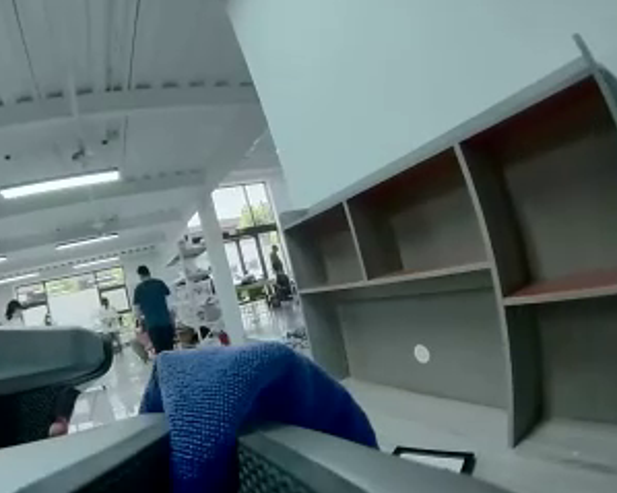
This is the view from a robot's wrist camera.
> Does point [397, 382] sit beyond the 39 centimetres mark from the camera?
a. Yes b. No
a. Yes
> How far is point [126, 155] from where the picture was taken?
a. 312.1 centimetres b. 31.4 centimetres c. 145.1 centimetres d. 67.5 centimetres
a. 312.1 centimetres
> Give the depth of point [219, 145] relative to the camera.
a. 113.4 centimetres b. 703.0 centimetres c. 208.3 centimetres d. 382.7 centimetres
d. 382.7 centimetres
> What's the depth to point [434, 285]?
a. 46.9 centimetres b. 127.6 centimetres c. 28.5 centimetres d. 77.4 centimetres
d. 77.4 centimetres
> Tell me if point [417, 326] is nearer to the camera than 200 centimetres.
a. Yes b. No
a. Yes
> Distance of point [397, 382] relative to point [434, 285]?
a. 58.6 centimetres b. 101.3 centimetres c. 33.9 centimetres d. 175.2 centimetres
c. 33.9 centimetres
